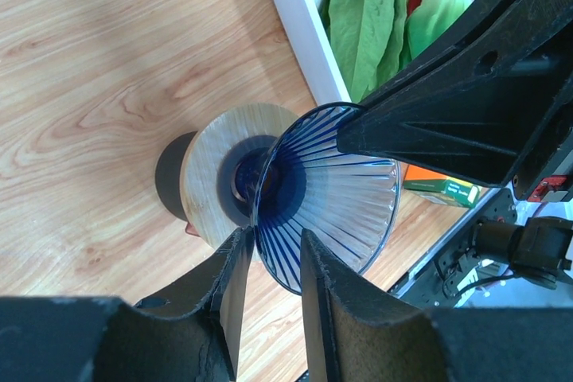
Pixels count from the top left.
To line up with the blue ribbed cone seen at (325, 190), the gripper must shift right.
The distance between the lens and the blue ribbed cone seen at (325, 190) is 0.209 m.
